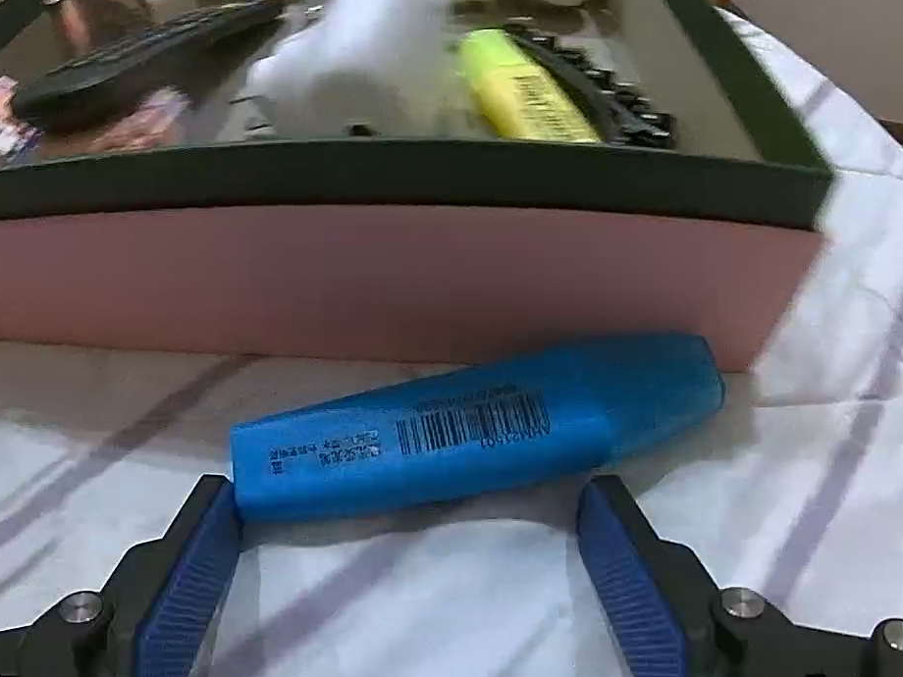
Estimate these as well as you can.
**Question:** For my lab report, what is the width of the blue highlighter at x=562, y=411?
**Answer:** The blue highlighter at x=562, y=411: about 2.4 centimeters.

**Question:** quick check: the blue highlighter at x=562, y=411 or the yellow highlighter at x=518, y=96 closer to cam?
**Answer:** The blue highlighter, it seems.

